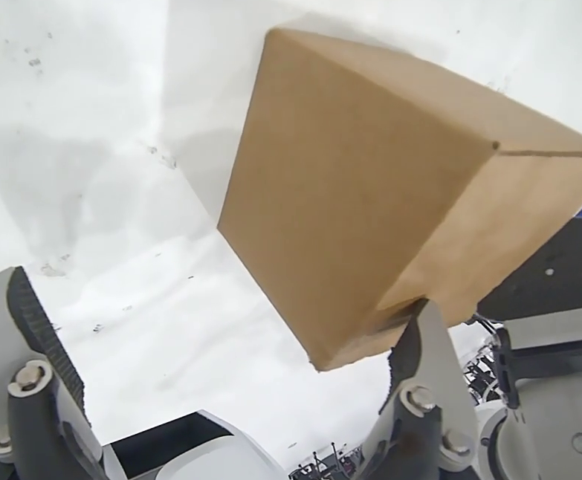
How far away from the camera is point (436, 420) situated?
8.0 cm

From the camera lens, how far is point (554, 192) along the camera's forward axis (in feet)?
0.362

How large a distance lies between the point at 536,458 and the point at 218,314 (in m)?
0.163

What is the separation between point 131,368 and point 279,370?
0.167m

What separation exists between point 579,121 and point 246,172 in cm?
31.1

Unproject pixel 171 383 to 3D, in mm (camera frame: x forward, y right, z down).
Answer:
(230, -82, 100)

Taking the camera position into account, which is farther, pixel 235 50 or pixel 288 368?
pixel 288 368

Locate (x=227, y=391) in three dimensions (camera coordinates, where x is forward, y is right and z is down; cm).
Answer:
(29.6, -5.4, 13.3)

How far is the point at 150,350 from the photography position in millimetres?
192

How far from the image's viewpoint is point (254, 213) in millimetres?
140

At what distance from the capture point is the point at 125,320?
163 mm

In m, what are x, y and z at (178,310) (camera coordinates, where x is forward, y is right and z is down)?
(0.185, -0.060, 0.038)

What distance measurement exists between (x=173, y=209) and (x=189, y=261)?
0.034m

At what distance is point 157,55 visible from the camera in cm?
10.3

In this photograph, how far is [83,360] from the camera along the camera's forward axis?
6.40 inches

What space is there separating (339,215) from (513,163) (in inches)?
1.65

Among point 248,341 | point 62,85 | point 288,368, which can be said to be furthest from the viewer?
point 288,368

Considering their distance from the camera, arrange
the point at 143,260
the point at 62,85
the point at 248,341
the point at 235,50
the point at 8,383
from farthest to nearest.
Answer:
the point at 248,341
the point at 143,260
the point at 235,50
the point at 62,85
the point at 8,383

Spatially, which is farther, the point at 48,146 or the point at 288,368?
the point at 288,368

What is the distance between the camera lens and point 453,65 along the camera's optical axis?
18.6 centimetres

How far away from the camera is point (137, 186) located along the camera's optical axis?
12.4 cm
